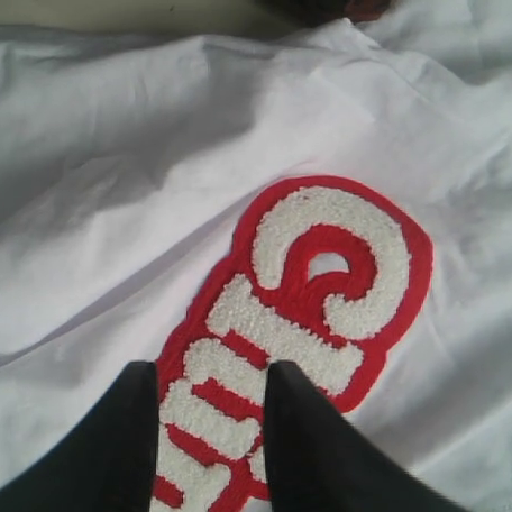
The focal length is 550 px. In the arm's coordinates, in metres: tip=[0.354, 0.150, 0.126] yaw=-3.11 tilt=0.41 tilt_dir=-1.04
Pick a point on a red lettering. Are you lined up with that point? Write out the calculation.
Red lettering: pixel (301, 303)
Spot straight below the gripper: (263, 318)
Offset right in the picture ≈ 0.016 m
Offset up in the picture ≈ 0.007 m
Picture right, in the arm's axes = (cos(yaw), sin(yaw)) = (cos(-3.11), sin(-3.11)) = (-1.000, -0.032)
Picture up, in the arm's axes = (-sin(yaw), cos(yaw)) = (0.032, -1.000)
Move = offset right * picture right + offset up * picture up = 0.016 * (-1.000, -0.032) + 0.007 * (0.032, -1.000) = (-0.016, -0.008) m
Target = tip + move = (0.354, 0.150) + (-0.016, -0.008) = (0.338, 0.142) m
Distance to move = sqrt((-0.016)^2 + (-0.008)^2) = 0.018 m
Lined up (within 0.02 m)? 0.018 < 0.02, so yes
